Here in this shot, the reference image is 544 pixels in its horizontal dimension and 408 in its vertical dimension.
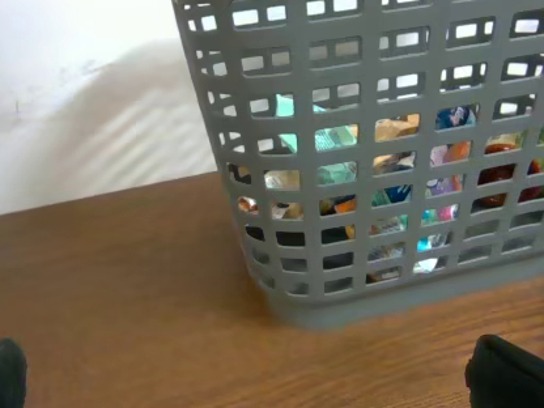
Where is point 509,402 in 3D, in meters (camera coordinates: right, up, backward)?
(0.043, -0.036, -0.076)

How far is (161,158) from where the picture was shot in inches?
24.02

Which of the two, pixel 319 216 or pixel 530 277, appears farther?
pixel 530 277

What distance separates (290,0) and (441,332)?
26.0 centimetres

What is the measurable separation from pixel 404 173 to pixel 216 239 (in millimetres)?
262

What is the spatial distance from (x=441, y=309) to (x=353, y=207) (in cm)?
14.3

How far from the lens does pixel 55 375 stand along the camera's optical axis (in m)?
0.319

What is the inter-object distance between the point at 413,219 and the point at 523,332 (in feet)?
0.441

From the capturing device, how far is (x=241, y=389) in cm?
29.5

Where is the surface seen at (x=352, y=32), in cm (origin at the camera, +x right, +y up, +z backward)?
(3.8, 8.2, -20.5)

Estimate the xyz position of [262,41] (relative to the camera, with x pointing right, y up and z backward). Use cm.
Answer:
(-0.5, 7.7, -20.3)

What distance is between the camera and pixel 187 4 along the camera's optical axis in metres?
0.203

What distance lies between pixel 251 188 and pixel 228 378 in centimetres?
14.2

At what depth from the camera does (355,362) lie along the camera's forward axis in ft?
1.006

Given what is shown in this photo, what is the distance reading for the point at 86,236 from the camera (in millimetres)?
502

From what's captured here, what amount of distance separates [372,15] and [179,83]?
414mm

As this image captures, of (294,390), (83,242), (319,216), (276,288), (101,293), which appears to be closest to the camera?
(319,216)

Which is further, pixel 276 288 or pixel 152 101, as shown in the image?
pixel 152 101

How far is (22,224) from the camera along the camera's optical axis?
1.793 ft

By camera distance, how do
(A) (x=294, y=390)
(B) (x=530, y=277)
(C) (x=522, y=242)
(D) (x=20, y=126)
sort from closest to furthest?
(A) (x=294, y=390)
(C) (x=522, y=242)
(B) (x=530, y=277)
(D) (x=20, y=126)

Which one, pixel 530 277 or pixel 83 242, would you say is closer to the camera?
pixel 530 277

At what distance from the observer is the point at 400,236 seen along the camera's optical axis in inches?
11.21

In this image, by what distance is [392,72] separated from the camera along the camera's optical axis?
22.0 cm
